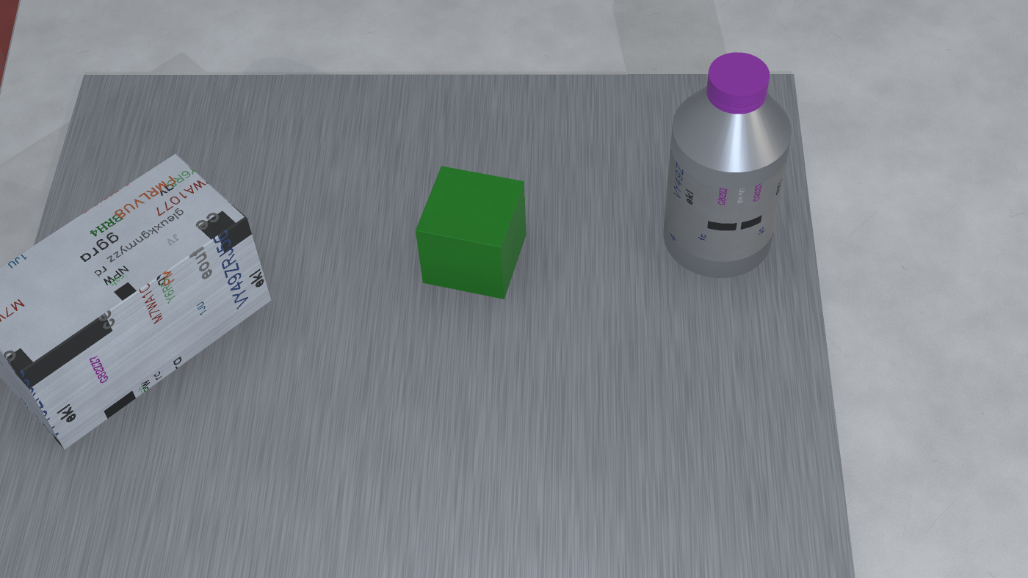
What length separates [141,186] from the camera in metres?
0.73

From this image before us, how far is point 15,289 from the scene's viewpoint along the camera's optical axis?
69.4 centimetres

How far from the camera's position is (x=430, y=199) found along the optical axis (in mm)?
754

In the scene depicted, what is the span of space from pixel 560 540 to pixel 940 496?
0.621ft

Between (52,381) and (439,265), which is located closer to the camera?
(52,381)

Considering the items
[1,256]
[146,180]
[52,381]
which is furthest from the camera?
[1,256]

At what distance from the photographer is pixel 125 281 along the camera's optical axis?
695 millimetres

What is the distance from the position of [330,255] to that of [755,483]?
0.884 feet

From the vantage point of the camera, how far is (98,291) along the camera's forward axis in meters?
0.69

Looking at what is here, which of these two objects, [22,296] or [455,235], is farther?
[455,235]

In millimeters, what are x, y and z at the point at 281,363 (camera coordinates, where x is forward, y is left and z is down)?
(751, 124, 40)

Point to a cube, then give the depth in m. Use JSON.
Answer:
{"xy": [471, 232], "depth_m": 0.740}

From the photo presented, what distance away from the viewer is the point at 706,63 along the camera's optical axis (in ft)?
2.88

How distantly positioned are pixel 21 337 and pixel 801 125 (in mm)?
460

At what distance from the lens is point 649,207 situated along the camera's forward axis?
807 millimetres

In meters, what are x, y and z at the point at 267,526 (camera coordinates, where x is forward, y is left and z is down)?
(0.694, 0.122, 0.117)

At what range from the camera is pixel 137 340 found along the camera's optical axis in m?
0.71

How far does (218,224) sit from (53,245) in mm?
83

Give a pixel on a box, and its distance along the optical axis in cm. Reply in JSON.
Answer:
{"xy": [125, 298], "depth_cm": 68.9}
